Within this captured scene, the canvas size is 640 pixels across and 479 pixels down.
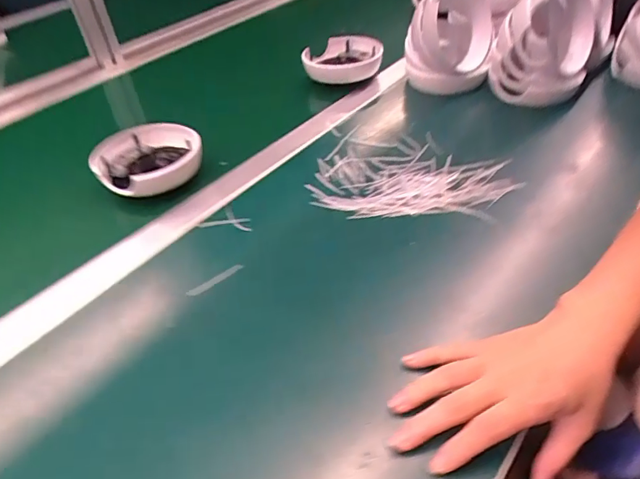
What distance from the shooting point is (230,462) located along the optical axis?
69.2 cm

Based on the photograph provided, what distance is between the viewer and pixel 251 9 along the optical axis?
3.980 ft

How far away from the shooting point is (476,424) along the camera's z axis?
0.295m

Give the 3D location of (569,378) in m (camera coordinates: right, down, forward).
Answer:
(0.155, 0.086, 0.300)

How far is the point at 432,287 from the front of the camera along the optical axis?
65.8 centimetres

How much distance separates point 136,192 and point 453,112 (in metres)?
0.425

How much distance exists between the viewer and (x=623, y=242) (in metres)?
0.378

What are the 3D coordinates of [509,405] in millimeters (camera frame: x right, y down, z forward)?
(115, 101, 296)

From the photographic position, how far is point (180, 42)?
1.125 m

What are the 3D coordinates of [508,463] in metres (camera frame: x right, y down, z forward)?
(0.115, 0.136, 0.295)

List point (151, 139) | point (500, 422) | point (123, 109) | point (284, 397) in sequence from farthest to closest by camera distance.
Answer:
1. point (123, 109)
2. point (284, 397)
3. point (151, 139)
4. point (500, 422)

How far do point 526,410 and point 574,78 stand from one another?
52.0 cm

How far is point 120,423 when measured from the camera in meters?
0.605

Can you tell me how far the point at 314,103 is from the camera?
78.3 cm

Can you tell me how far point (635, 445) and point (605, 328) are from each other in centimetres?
10.4

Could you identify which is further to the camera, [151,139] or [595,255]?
[595,255]

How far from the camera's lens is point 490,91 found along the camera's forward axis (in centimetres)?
69.4

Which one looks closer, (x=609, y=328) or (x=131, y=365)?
(x=609, y=328)

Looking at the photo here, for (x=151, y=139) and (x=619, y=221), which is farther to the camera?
(x=619, y=221)

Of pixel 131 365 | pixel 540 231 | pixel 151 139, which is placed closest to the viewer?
pixel 131 365

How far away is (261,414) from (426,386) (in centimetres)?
40.1

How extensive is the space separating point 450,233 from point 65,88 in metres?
0.763

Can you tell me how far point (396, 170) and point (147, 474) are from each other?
1.775 feet
